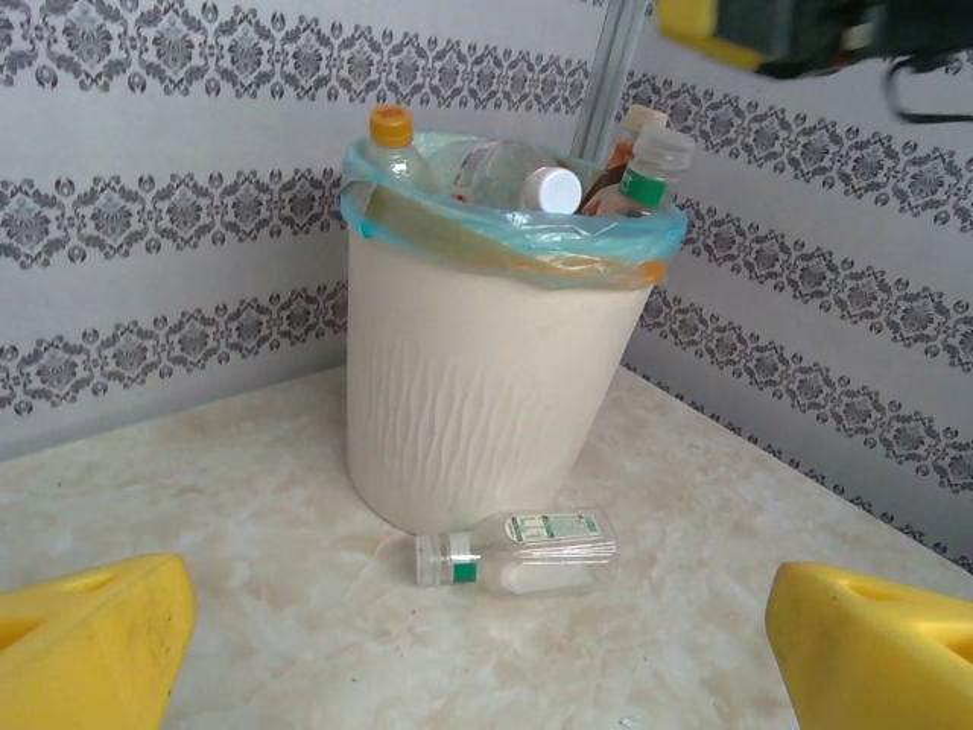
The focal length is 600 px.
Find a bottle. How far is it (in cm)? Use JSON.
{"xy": [555, 554], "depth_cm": 47.5}
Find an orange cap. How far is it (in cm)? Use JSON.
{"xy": [389, 125], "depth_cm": 41.5}
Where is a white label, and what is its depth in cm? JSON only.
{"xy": [569, 525], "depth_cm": 48.9}
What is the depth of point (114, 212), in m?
0.495
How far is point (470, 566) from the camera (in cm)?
47.3
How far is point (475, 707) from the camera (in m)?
0.410
